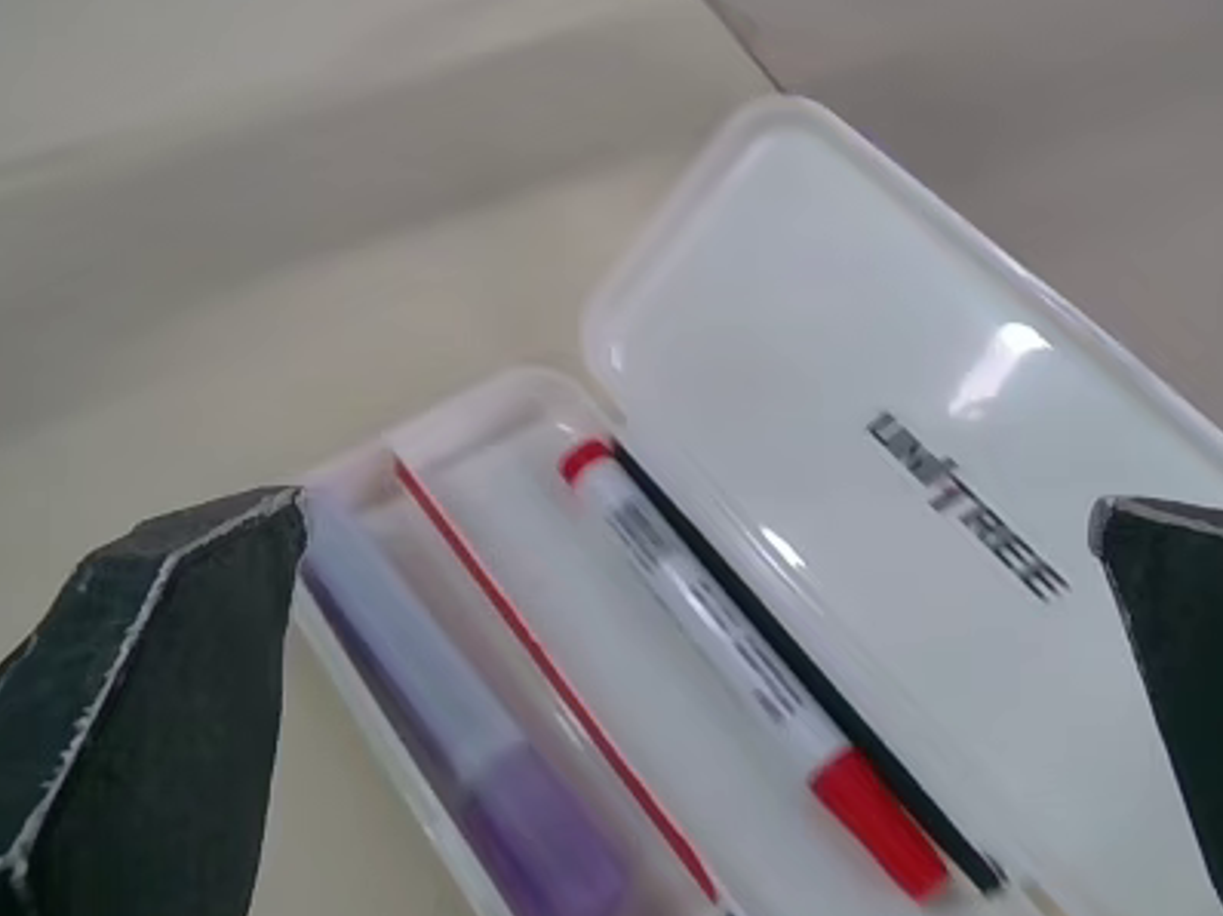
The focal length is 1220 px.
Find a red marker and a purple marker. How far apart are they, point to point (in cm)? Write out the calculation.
Red marker: at (843, 779), depth ~ 25.1 cm
Purple marker: at (526, 825), depth ~ 23.9 cm
Gap in the image plane ~ 6.5 cm
Depth gap = 25.1 - 23.9 = 1.2 cm
Distance = sqrt(gap in the image plane**2 + depth gap**2) = sqrt(6.5**2 + 1.2**2) = 6.6 cm
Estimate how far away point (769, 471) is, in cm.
28.7
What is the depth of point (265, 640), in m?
0.090
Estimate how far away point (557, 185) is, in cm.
37.5
